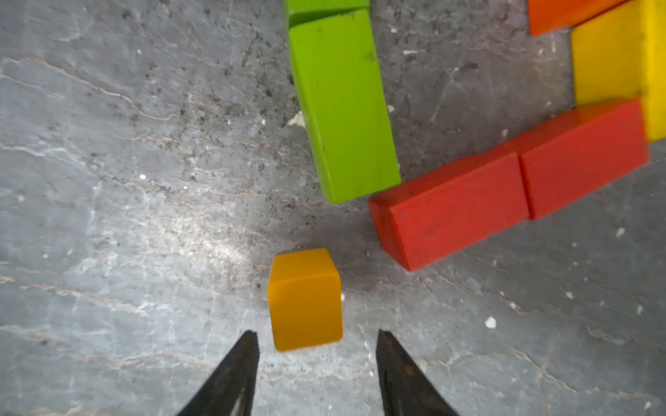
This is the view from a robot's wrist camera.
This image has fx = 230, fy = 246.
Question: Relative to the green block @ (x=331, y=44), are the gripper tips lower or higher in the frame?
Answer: In the frame, the gripper tips appear lower than the green block @ (x=331, y=44).

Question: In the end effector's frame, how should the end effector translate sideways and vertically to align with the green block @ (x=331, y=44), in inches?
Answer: Go 0.1 in right and 3.9 in up.

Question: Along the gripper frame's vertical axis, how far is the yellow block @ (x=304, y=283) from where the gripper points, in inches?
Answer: Move the gripper 0.8 in up.

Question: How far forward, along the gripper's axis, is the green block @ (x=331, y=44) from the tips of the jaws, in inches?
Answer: Approximately 1.4 in.

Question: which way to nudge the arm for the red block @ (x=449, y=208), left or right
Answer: From what I can see, right.

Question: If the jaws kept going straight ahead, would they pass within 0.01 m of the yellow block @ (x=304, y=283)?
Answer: No.

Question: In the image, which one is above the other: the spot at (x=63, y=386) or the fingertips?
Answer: In the image, the fingertips are above the spot at (x=63, y=386).

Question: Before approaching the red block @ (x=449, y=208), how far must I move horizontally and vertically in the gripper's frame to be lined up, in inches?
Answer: It's 2.1 in right and 1.7 in up.

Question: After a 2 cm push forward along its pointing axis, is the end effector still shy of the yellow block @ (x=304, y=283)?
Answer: No.

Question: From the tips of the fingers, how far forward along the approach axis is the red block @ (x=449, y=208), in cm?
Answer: 2.5 cm or so.

